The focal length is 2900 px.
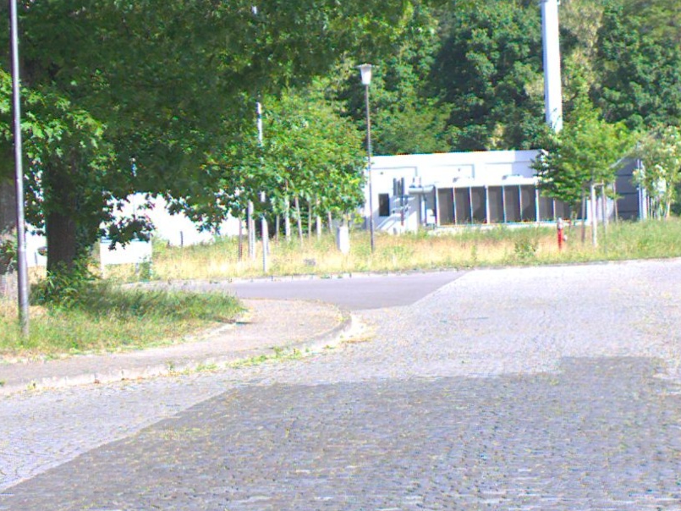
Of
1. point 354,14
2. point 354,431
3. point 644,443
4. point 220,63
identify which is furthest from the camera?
point 220,63

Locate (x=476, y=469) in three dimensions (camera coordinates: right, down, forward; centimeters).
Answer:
(77, 120, 1636)

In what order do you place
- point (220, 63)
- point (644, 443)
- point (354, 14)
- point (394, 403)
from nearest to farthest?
point (644, 443) → point (394, 403) → point (354, 14) → point (220, 63)

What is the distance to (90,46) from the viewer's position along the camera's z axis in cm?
3664

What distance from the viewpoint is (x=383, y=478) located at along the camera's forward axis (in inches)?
630

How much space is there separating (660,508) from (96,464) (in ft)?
15.3

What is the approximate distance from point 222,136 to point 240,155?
3.06 feet

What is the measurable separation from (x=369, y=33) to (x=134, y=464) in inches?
870

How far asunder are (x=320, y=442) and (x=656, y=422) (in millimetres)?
2352

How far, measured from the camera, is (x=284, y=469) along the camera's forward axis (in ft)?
54.9

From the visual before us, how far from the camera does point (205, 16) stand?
129 ft

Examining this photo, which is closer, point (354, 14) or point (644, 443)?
point (644, 443)

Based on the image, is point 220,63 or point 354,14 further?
point 220,63

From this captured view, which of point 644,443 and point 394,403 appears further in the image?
point 394,403

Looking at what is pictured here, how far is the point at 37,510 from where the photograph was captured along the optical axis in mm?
15076

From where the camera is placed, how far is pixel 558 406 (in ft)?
69.7

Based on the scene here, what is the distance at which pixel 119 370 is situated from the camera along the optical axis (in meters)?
28.1

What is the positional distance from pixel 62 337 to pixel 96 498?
50.7 ft

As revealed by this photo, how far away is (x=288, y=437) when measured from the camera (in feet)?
62.9

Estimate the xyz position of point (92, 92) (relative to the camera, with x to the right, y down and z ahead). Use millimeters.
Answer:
(-3202, -2087, 37371)

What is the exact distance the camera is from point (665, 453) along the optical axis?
1738 centimetres

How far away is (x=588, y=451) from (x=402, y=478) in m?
1.80

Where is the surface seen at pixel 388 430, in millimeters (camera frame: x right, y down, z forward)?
(325, 1165, 19500)
